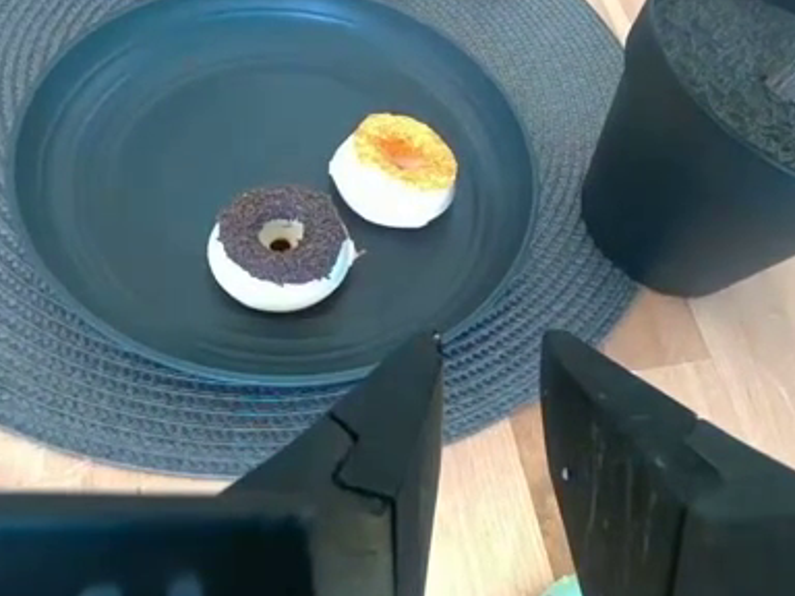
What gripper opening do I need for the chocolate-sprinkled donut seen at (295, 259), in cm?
4 centimetres
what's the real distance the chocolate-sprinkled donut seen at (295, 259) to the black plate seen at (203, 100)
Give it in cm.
10 centimetres
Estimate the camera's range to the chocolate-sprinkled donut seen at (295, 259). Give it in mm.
236 millimetres
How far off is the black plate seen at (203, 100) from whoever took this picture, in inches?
11 inches
